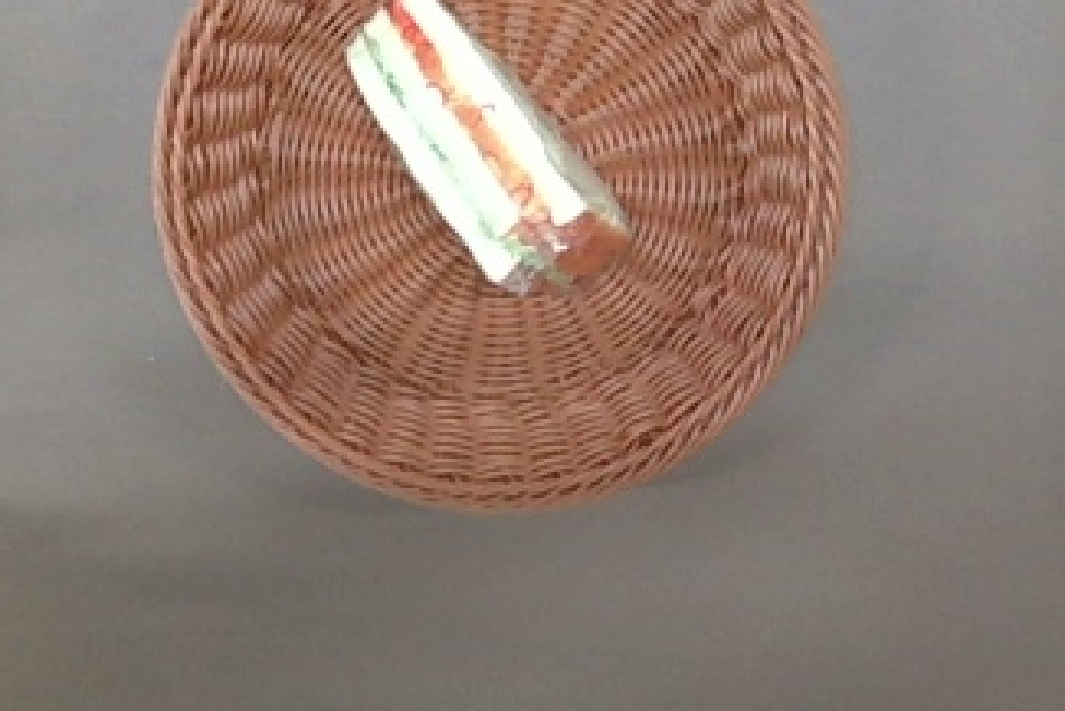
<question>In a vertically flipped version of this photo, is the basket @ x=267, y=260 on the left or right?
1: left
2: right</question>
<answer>1</answer>
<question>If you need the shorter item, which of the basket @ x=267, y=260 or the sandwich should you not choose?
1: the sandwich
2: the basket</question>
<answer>2</answer>
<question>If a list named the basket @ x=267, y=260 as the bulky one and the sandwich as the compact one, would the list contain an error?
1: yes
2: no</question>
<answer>2</answer>
